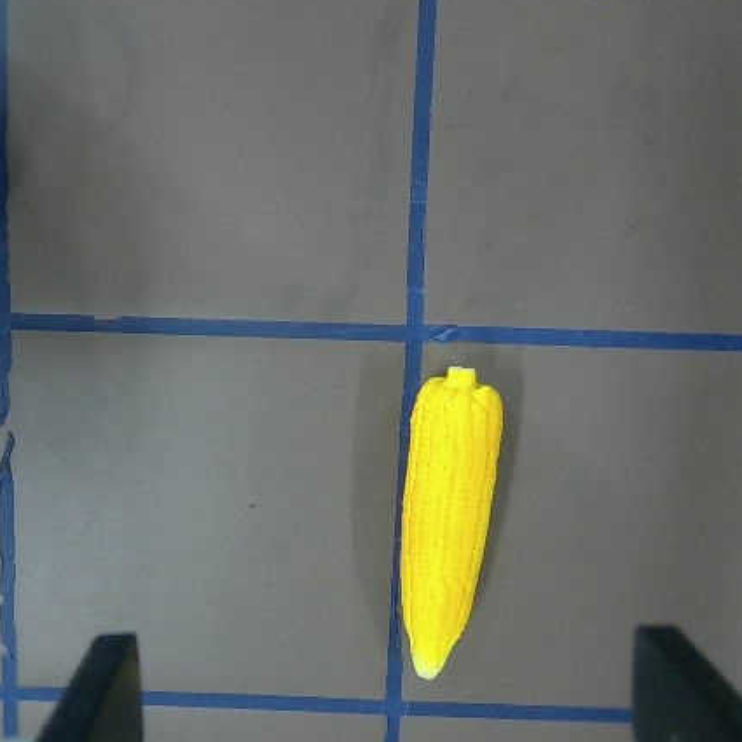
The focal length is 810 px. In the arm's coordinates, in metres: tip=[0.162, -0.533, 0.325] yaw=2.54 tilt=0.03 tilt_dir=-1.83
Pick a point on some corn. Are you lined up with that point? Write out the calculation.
Corn: pixel (451, 519)
Going straight down, the gripper lands at: (352, 413)
Offset right in the image ≈ 0.053 m
Offset up in the image ≈ -0.054 m
Image right, in the arm's axes = (cos(yaw), sin(yaw)) = (cos(2.54), sin(2.54)) = (-0.824, 0.566)
Image up, in the arm's axes = (-sin(yaw), cos(yaw)) = (-0.566, -0.824)
Move = offset right × image right + offset up × image up = 0.053 × (-0.824, 0.566) + (-0.054) × (-0.566, -0.824) = (-0.013, 0.074) m
Target = tip + move = (0.162, -0.533) + (-0.013, 0.074) = (0.149, -0.459) m
Length of the move = √((-0.013)² + 0.074²) = 0.075 m
Lined up (within 0.02 m)? 0.075 ≥ 0.02, so no
